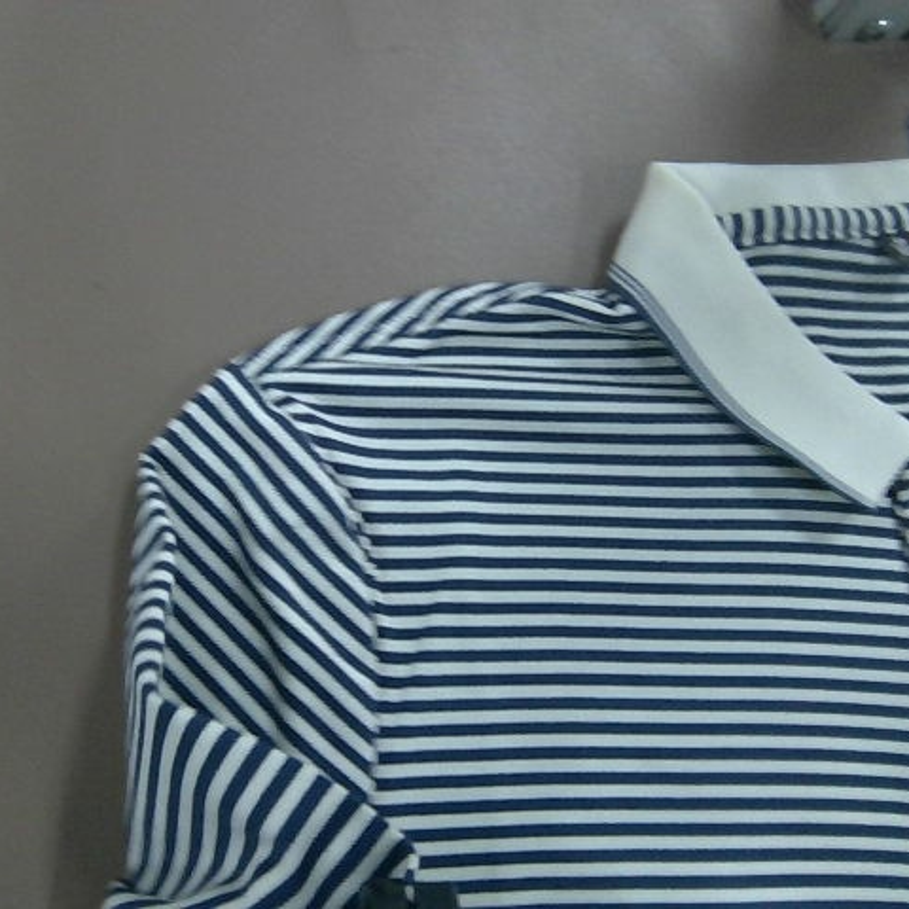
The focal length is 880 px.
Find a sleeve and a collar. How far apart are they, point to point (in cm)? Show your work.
Sleeve: at (252, 625), depth ≈ 22.5 cm
Collar: at (677, 264), depth ≈ 26.0 cm
Gap in the image plane ≈ 15.7 cm
Depth gap = 26.0 − 22.5 = 3.5 cm
Total distance = √(gap in the image plane² + depth gap²) = √(15.7² + 3.5²) = 16.1 cm
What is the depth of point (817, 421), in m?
0.260
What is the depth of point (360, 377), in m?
0.248
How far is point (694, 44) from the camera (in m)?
0.304
